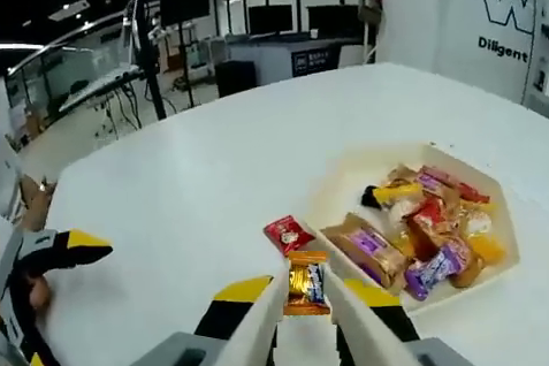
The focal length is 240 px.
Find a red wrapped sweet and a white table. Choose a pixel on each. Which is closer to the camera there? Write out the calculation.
Red wrapped sweet: pixel (289, 233), depth ≈ 21.0 cm
White table: pixel (185, 182), depth ≈ 29.9 cm
Compare the depths: 21.0 < 29.9
Closer: red wrapped sweet
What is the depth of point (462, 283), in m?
0.15
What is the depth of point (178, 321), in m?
0.15
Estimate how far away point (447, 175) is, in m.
0.25
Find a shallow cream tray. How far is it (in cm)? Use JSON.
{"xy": [504, 228], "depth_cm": 16.8}
